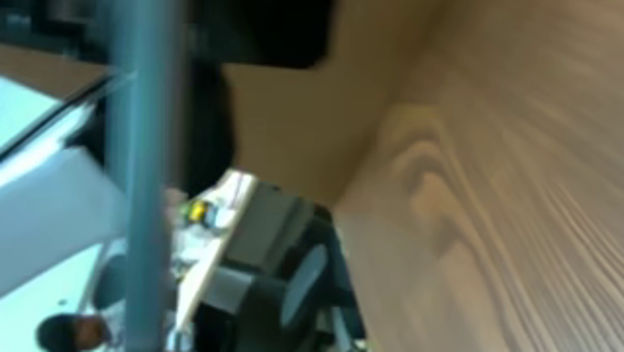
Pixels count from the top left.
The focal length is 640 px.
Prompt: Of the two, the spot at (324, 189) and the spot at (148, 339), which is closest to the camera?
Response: The spot at (148, 339), it seems.

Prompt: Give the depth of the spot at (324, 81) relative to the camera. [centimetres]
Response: It's roughly 91.2 cm from the lens.

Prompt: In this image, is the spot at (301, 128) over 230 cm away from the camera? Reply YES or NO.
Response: NO.

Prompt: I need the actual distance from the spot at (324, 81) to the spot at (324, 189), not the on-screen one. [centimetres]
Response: roughly 17.0 cm

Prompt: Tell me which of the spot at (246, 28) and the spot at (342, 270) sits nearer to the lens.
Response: The spot at (246, 28).

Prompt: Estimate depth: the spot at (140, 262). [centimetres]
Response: Roughly 10.7 cm.

